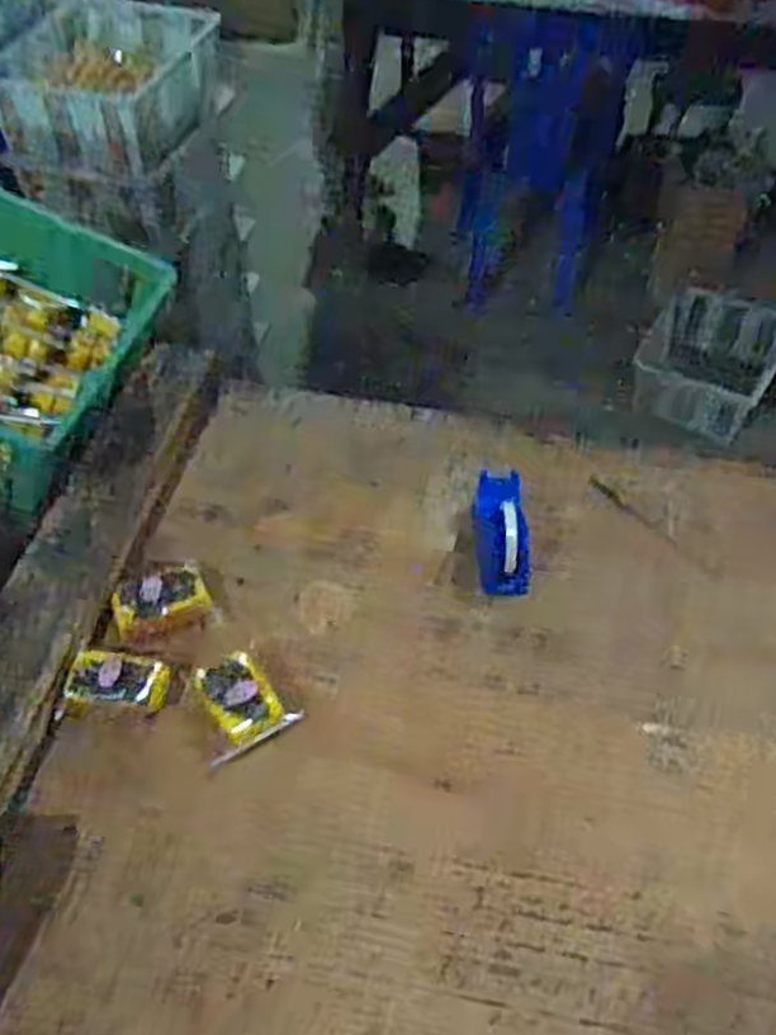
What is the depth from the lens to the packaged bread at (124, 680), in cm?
107.5
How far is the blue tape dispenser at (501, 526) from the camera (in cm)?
121.7
